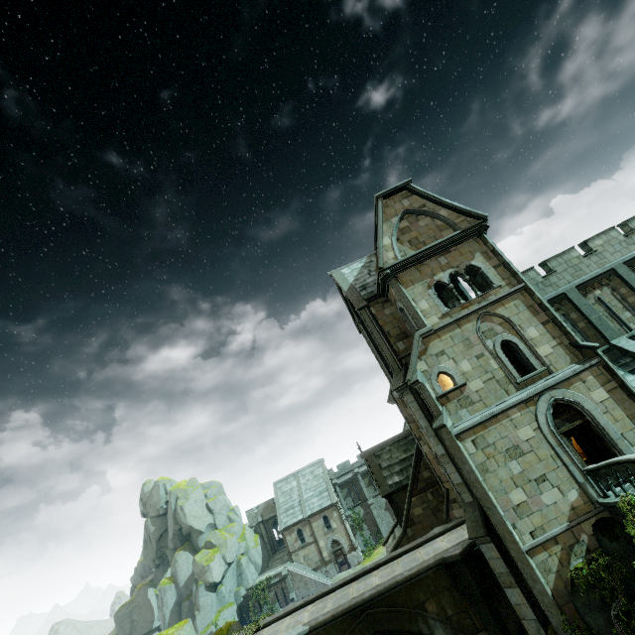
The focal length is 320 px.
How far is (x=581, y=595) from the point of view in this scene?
10.9 m

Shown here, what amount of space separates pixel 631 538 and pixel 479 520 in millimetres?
4964

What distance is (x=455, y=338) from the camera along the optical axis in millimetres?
15734

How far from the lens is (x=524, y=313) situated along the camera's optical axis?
15711mm

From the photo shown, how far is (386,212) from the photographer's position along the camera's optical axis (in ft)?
61.9

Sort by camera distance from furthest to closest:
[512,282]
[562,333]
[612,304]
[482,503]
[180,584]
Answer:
1. [180,584]
2. [612,304]
3. [512,282]
4. [562,333]
5. [482,503]

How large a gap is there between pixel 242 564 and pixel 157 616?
90.5ft

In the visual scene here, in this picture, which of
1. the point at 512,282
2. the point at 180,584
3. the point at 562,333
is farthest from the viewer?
the point at 180,584

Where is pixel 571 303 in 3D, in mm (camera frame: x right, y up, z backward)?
(14353, 811, -17906)

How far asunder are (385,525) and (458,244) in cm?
4413

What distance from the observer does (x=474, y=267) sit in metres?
17.1

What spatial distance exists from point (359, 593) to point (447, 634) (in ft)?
13.2

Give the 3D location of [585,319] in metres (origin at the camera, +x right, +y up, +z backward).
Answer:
(14.82, -0.14, -17.53)

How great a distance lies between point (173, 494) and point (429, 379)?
4985cm

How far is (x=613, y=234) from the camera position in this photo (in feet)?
62.2

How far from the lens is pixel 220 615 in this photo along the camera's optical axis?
126ft

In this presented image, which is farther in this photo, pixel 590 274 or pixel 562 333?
pixel 590 274

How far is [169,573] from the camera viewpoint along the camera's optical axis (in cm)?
5834

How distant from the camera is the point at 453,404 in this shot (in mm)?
14602

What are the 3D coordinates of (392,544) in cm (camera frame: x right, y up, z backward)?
(533, -1612, -2258)

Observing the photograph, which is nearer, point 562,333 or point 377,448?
point 562,333

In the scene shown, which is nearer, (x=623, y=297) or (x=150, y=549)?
(x=623, y=297)

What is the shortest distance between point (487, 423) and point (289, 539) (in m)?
40.5
